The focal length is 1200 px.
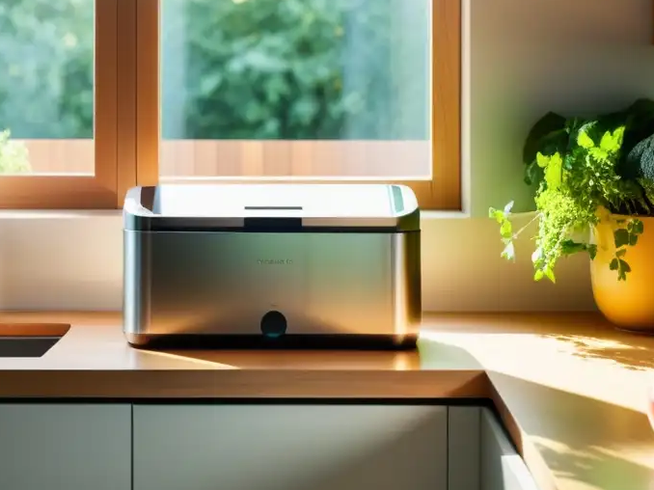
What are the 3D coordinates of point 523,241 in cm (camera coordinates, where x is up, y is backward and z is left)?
(1, -228, -37)

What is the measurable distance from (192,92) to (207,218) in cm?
63

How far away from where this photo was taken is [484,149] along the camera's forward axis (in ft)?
7.45

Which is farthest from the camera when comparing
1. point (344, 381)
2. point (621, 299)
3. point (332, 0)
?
point (332, 0)

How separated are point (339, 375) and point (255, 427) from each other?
0.45 feet

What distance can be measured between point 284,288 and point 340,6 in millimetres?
784

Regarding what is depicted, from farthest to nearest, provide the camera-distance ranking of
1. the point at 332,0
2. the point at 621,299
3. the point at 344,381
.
the point at 332,0
the point at 621,299
the point at 344,381

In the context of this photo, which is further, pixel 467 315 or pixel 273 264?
pixel 467 315

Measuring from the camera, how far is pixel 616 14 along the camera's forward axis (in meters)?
2.26

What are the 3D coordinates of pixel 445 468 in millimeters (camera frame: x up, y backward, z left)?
(-312, -1672, -165)

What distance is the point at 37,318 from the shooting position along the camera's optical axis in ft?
7.09

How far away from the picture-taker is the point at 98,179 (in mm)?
2386

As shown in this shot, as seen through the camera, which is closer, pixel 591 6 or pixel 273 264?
pixel 273 264

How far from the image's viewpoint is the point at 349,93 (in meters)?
2.41

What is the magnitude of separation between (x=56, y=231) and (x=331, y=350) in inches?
27.8

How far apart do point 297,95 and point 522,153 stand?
1.54 ft

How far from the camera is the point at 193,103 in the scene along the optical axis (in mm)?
2400

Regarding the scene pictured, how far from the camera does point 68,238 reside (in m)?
2.29

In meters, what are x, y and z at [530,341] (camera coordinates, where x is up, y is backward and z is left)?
(-0.16, -1.93, -0.33)

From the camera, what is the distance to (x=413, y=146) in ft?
7.87

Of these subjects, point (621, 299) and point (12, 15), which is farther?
point (12, 15)

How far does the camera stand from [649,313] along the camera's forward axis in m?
1.97

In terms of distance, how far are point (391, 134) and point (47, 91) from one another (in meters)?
0.69
